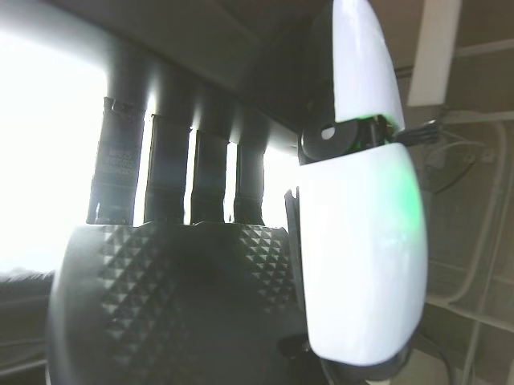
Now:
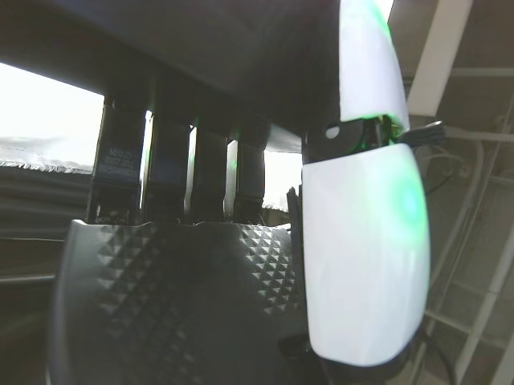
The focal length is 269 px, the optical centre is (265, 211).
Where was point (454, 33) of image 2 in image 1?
[450, 10]
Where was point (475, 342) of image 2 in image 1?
out of view
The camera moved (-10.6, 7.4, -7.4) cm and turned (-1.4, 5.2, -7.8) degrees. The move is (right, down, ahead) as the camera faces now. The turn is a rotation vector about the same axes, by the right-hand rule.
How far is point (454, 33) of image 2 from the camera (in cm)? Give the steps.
Match in image 1: (450, 10)
Lens distortion: too large to triangulate
Estimated depth: about 159.5 cm
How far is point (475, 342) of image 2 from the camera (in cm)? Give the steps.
Match in image 1: out of view, so can't triangulate
Estimated depth: about 189.8 cm
